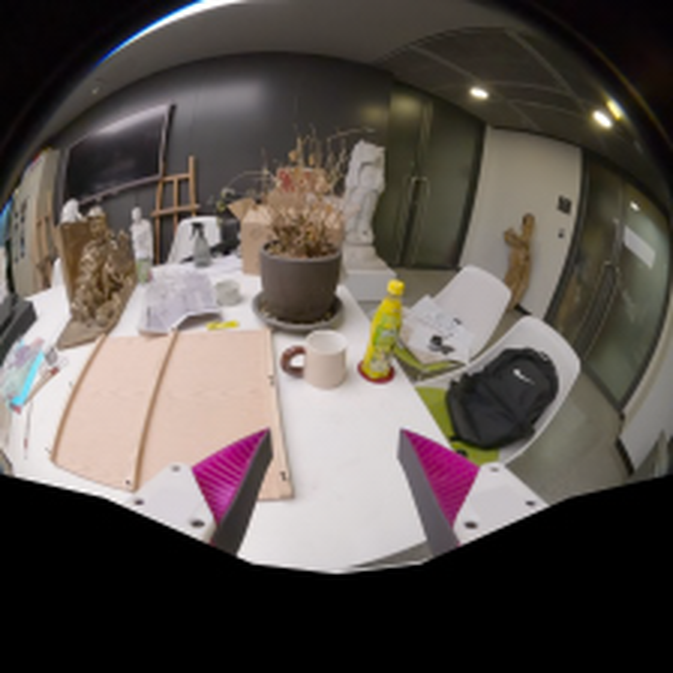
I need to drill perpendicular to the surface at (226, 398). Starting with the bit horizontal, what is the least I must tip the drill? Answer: 89°.
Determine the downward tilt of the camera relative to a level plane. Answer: 35°.
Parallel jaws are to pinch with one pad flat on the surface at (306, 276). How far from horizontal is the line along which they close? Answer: 1°.
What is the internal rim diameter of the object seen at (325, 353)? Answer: 78 mm.
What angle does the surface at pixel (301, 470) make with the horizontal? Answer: 0°.
